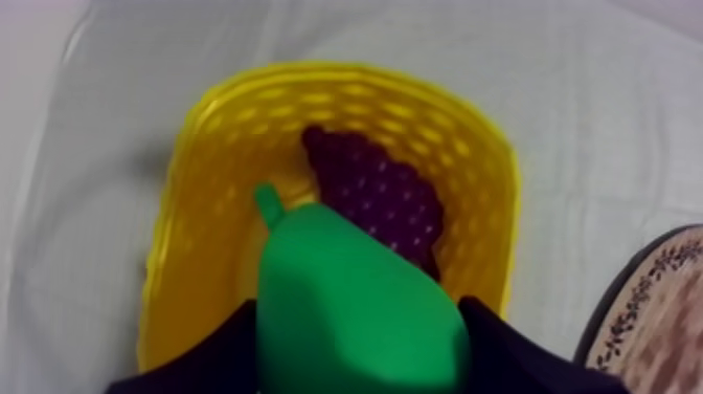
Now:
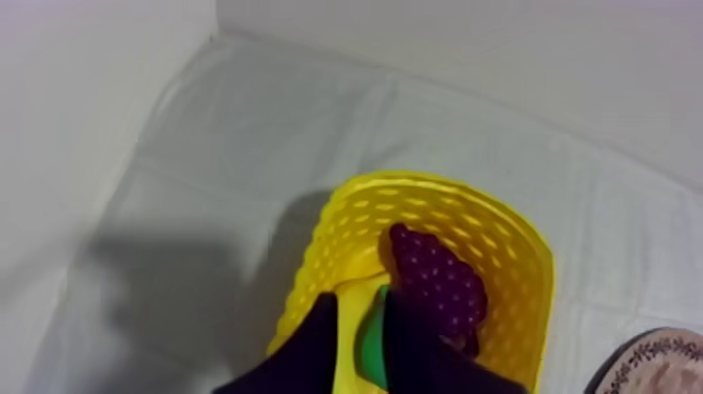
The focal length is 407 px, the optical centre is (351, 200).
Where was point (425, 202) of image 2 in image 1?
[328, 97]
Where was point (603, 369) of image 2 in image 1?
[616, 284]
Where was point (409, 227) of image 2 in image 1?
[327, 129]
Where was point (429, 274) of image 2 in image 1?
[353, 187]
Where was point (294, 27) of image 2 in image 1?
out of view
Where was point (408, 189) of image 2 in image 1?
[295, 85]
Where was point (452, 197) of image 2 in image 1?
[358, 85]
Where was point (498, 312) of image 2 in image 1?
[456, 229]
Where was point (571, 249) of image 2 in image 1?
[564, 127]
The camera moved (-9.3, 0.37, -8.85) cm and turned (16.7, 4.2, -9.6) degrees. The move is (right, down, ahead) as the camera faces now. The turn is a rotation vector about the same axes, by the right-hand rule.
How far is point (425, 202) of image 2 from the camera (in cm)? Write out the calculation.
In image 1: (328, 97)
Lens distortion: small
With the camera's turn undone = (328, 97) rotated by (-16.7, -4.2, 9.6) degrees = (306, 212)
Parallax in x = 306 − 425 = -119 px
Pixels from centre = 306 − 351 = -45 px
Depth = (focal length × move right − pixels from centre × move ahead) / parallax = (407 × (-9.3) − (-45) × (-8.85)) / (-119) = (-3785.1 − 398.25) / (-119) = -4183.35 / (-119) = 35.2 cm
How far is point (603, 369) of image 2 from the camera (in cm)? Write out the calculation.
In image 1: (616, 284)
Lens distortion: too large to triangulate
Depth ≈ 35.7 cm
